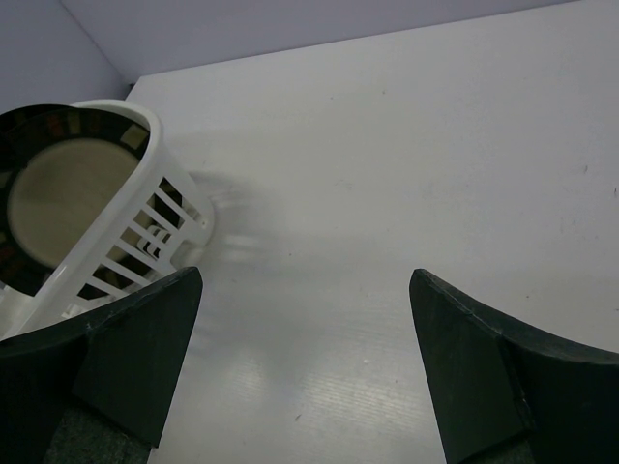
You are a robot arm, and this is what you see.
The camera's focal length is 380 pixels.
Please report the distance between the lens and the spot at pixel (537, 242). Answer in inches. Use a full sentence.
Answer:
Measured from the camera, the spot at pixel (537, 242) is 14.6 inches away.
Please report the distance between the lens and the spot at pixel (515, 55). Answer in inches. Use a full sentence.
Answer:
Measured from the camera, the spot at pixel (515, 55) is 20.0 inches away.
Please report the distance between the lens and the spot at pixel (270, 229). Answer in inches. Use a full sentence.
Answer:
Measured from the camera, the spot at pixel (270, 229) is 19.3 inches away.
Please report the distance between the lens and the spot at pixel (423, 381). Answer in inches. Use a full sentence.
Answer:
Measured from the camera, the spot at pixel (423, 381) is 13.4 inches away.
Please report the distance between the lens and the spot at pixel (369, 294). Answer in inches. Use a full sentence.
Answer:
Measured from the camera, the spot at pixel (369, 294) is 15.7 inches away.
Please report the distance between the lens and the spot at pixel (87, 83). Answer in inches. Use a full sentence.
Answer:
Measured from the camera, the spot at pixel (87, 83) is 31.1 inches away.
